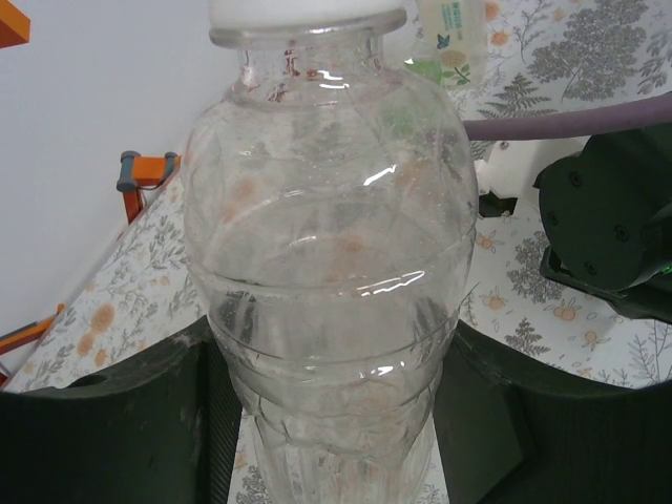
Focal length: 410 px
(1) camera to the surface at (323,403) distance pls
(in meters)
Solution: Roughly 0.104 meters.
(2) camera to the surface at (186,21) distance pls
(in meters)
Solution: Roughly 0.577 meters.
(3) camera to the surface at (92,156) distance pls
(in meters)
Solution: Roughly 0.569 meters.
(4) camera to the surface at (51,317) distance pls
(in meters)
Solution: Roughly 0.628 meters.
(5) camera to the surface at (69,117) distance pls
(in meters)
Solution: Roughly 0.527 meters.
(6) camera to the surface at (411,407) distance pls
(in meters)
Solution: Roughly 0.112 meters.
